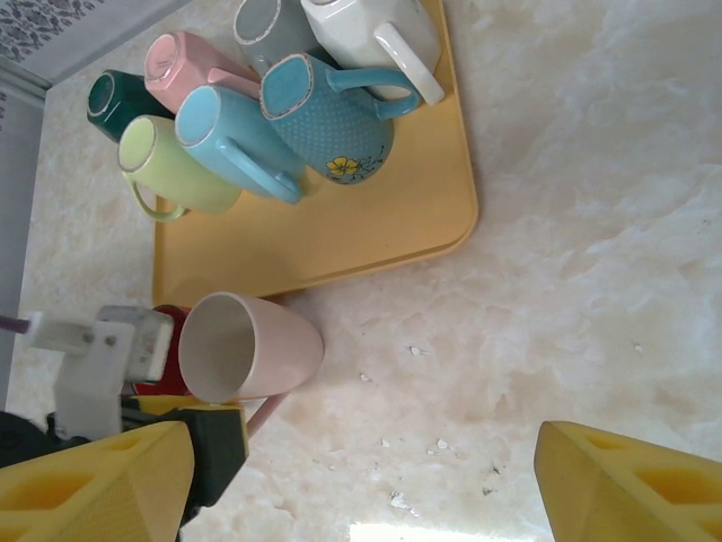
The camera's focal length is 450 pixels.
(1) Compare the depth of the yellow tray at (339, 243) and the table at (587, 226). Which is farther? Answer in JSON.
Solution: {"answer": "yellow tray"}
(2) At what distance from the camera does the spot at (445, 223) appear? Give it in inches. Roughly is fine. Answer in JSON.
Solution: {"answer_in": 14}
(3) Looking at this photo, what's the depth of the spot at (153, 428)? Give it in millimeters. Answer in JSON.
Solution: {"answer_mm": 85}
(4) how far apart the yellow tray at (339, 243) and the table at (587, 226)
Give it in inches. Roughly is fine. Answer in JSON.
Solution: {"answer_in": 8}
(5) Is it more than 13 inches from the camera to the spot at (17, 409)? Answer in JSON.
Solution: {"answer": true}
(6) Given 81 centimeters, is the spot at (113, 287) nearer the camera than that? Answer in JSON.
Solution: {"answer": true}
